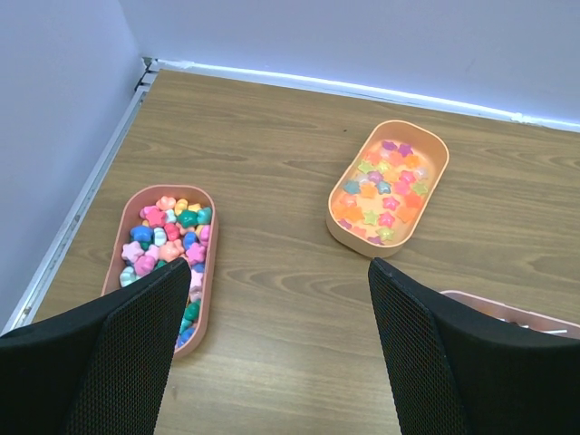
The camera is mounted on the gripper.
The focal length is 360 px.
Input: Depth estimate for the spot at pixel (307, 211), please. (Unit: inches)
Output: 17.8 inches.
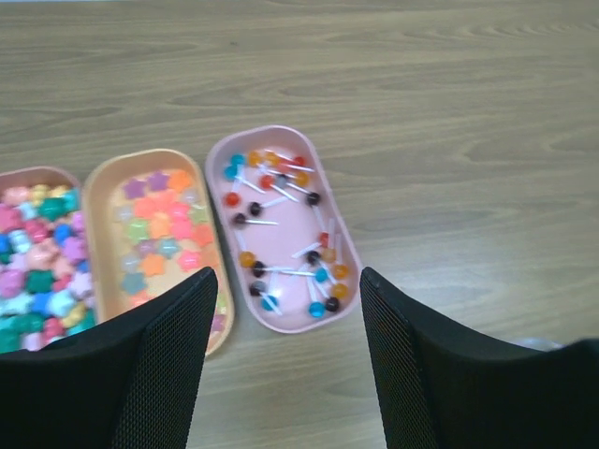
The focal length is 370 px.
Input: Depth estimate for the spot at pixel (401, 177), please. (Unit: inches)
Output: 15.6 inches.
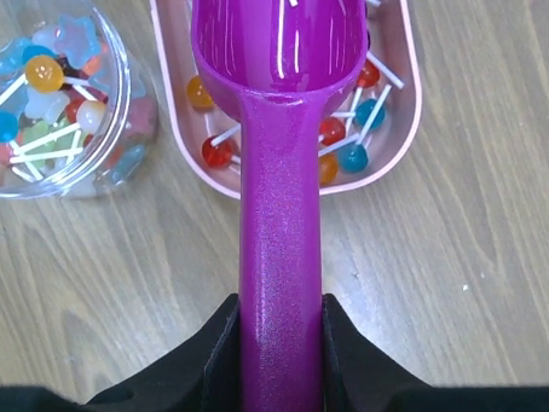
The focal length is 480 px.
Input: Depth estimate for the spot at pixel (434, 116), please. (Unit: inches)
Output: 9.4 inches.
